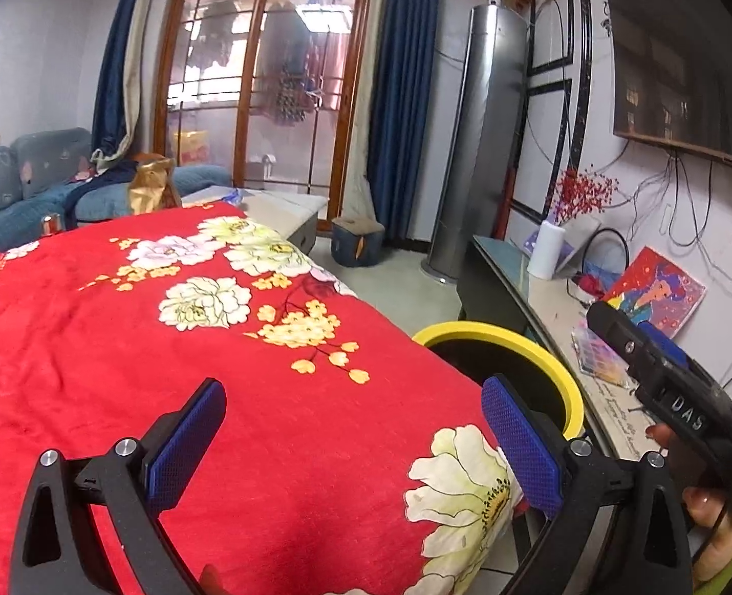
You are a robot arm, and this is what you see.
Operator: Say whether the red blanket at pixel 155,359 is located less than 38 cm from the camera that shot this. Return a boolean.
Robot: true
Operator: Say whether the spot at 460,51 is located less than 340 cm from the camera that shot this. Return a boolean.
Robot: true
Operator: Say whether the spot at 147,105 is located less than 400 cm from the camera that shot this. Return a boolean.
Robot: true
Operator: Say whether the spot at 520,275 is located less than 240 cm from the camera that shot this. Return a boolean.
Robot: true
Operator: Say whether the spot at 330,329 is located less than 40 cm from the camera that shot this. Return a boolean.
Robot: true
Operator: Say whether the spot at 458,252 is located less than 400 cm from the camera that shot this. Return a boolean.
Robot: true
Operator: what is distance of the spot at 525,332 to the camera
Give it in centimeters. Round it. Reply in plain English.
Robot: Around 79 cm.
